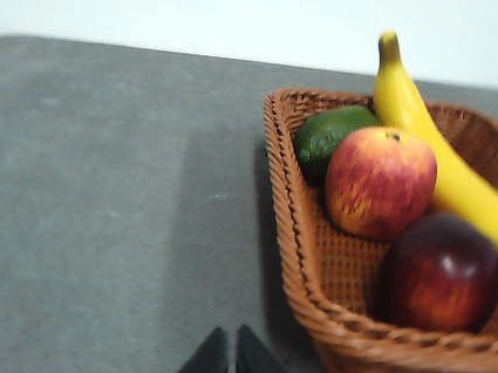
(1) Is the yellow banana near (464, 192) found to the left or right of the red-and-yellow apple near (381, 177) in this wrist-cam image? Answer in JSON.
Solution: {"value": "right"}
(2) On screen, is the yellow banana near (464, 192) positioned down or up compared with the green fruit near (321, 134)? Answer in JSON.
Solution: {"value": "down"}
(3) If the red-and-yellow apple near (381, 177) had to go to where the green fruit near (321, 134) is, what would the move be in the camera's left/right, up/down and forward/back directions? Answer in cm. Use signs: + is right and down and forward. Answer in JSON.
Solution: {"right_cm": -2.6, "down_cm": -3.6, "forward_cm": 6.2}
(4) Assess: is the red-and-yellow apple near (381, 177) narrow enough for a finger spread of 3 centimeters? Answer in JSON.
Solution: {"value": false}
